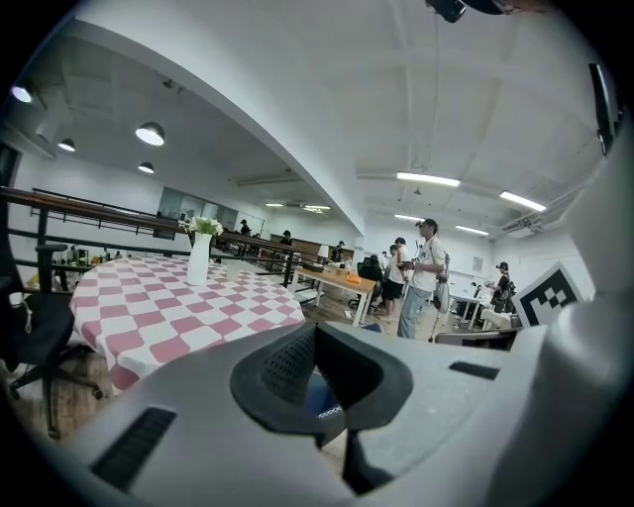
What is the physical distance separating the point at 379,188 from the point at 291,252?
3913mm

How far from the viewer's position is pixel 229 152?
12.123 ft

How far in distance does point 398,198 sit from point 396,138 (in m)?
2.629

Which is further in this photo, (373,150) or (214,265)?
(373,150)

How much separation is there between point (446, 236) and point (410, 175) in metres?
4.180

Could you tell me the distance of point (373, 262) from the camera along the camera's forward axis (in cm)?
290.8

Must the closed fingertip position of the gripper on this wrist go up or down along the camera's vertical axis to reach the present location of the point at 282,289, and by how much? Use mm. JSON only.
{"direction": "down", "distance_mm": 182}

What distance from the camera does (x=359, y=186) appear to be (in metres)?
4.553

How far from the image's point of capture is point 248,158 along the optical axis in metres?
3.988

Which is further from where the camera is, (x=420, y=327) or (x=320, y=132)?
(x=420, y=327)

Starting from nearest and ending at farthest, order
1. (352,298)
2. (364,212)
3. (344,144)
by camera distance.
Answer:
(344,144), (352,298), (364,212)

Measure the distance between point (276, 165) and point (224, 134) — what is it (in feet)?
5.922

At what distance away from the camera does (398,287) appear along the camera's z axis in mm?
2782

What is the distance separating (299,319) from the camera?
0.569 metres

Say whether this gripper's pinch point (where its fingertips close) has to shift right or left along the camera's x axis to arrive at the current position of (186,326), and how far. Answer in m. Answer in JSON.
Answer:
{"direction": "left", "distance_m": 0.354}

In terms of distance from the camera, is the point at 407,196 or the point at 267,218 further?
the point at 267,218

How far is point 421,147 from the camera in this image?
243.1 centimetres

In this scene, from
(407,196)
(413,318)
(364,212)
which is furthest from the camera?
(364,212)

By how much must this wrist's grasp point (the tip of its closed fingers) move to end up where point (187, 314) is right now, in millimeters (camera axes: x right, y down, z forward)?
(-395, 141, 245)

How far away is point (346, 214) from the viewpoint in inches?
154.88

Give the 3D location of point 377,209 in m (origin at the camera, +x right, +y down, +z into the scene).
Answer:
(2.525, -1.670, 5.691)

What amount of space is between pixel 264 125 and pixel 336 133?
6.487 feet

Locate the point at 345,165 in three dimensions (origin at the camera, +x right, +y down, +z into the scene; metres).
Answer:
(0.730, -2.079, 3.352)

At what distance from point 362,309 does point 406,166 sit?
12.282ft

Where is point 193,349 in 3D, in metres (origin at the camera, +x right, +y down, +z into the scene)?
(-0.274, 0.222, 0.246)

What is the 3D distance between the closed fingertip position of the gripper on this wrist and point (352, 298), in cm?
388.3

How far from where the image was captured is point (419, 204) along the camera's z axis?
4616 mm
